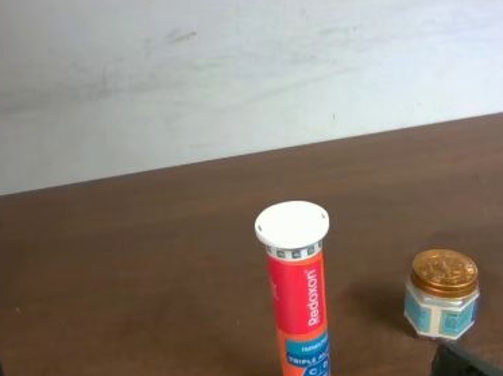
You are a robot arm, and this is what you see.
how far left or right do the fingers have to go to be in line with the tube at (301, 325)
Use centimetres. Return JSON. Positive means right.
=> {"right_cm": 4.0}
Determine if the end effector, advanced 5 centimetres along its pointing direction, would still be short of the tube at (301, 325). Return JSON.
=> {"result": true}
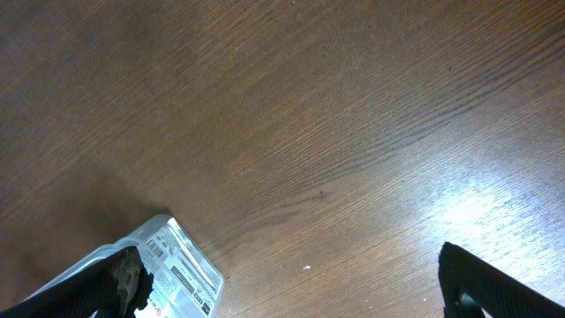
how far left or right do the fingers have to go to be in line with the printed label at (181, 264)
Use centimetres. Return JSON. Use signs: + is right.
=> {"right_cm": -9.5}
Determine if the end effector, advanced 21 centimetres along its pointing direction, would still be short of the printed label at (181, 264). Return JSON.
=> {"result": false}
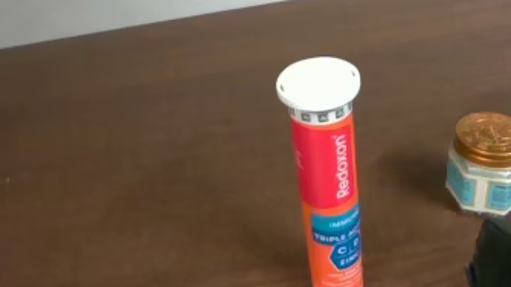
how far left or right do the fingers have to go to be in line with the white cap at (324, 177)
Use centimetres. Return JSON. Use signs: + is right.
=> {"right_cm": 3.7}
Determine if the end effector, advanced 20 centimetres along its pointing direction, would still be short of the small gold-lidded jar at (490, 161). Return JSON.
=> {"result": false}
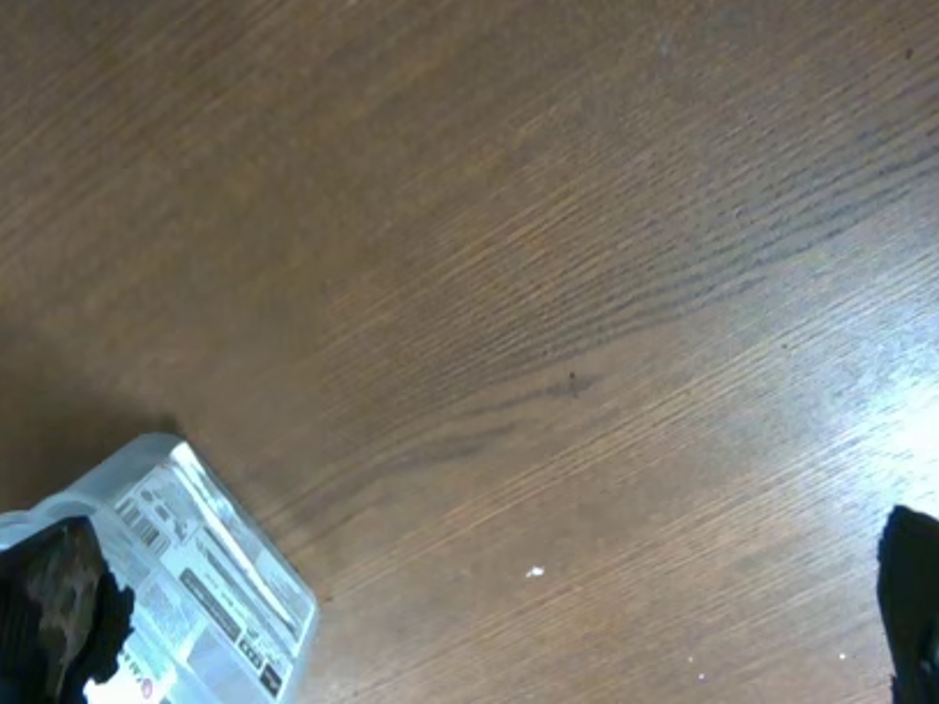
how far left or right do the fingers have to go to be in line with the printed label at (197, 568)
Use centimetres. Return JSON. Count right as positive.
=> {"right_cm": -9.6}
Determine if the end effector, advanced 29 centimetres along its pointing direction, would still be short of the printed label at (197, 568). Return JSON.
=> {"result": false}
